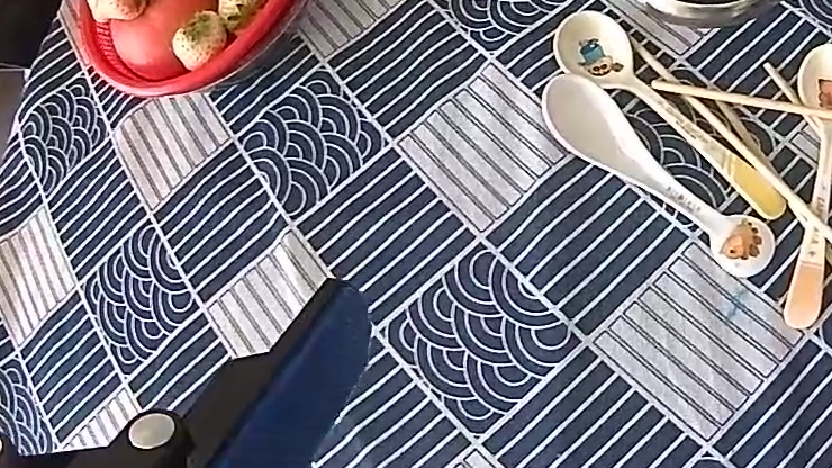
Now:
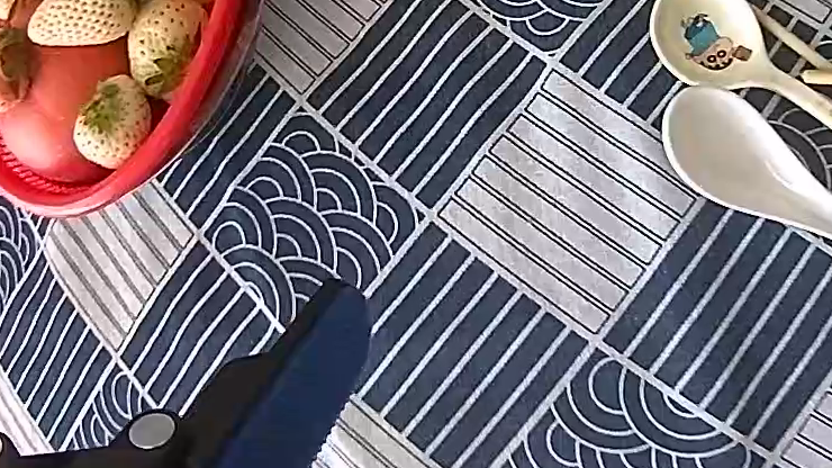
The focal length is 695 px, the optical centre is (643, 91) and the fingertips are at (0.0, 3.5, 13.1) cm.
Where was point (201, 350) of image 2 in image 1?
[214, 214]
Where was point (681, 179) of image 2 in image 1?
[558, 139]
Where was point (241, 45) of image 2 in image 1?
[292, 12]
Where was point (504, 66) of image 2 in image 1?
[460, 58]
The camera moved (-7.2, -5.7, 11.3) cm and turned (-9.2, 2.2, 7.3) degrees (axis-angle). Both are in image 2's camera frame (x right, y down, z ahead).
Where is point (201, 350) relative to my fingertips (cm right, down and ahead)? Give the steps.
Same point in image 1: (214, 214)
Lens distortion: too large to triangulate
Depth by eye ≈ 22.1 cm
Right of the camera ≈ -17.6 cm
Down from the camera ≈ 10.3 cm
From the fingertips = (right, down, depth) − fingertips = (-17.6, 10.3, 22.1) − (0.0, 3.5, 13.1) = (-17.6, 6.8, 9.0) cm
Would the fingertips close on that exact spot? no
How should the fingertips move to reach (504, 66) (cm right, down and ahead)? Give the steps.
Same point in image 1: (460, 58)
Lens distortion: small
With the camera's turn undone = (460, 58) rotated by (9.2, -2.2, -7.3) degrees = (418, -30)
Disparity in y = -30 − 66 = -96 px
Pixels from centre = -30 − 91 = -121 px
Depth = (focal length × move down − pixels from centre × move ahead) / disparity = (695 × (-5.7) − (-121) × 11.3) / (-96) = (-3961.5 − (-1367.3)) / (-96) = -2594.2 / (-96) = 27.0 cm
Right of the camera = (x − centre x) × depth / focal length = (504 − 643) × 27.0 / 695 = -5.4 cm
Down from the camera = (y − centre y) × depth / focal length = (66 − 91) × 27.0 / 695 = -1.0 cm
From the fingertips = (right, down, depth) − fingertips = (-5.4, -1.0, 27.0) − (0.0, 3.5, 13.1) = (-5.4, -4.5, 13.9) cm
Would the fingertips close on that exact spot? no
